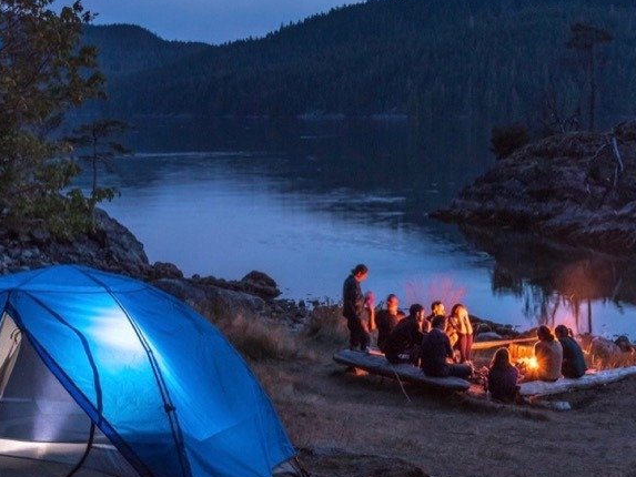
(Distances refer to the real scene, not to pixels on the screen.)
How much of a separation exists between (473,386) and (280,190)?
4680cm

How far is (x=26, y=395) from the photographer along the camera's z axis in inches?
283

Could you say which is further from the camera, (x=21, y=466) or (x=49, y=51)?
(x=49, y=51)

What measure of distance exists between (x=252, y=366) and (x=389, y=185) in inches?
1929

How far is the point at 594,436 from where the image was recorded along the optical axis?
11120 mm

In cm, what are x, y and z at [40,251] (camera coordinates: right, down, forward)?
(-780, 36, 2787)

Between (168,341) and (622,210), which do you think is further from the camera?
(622,210)

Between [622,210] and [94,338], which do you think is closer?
[94,338]

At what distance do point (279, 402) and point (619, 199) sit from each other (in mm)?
35652

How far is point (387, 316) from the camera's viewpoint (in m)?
14.8

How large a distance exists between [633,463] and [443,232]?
113ft

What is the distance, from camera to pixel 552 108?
56.0m

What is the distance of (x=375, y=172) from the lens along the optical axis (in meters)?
70.9

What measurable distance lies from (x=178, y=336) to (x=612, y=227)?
1398 inches

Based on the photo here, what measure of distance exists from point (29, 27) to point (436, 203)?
4151 cm

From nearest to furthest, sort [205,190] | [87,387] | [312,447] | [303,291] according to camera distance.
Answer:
[87,387] < [312,447] < [303,291] < [205,190]

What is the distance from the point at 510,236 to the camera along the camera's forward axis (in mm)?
43501

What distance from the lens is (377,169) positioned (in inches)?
2893

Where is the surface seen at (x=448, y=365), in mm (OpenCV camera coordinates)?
(1713, 1661, 12962)

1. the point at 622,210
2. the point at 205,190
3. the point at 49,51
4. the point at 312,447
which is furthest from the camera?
the point at 205,190

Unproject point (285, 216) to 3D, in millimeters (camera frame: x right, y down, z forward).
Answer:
(-1548, -1045, 47653)

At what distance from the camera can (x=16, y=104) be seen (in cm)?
1168

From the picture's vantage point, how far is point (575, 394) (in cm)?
1340
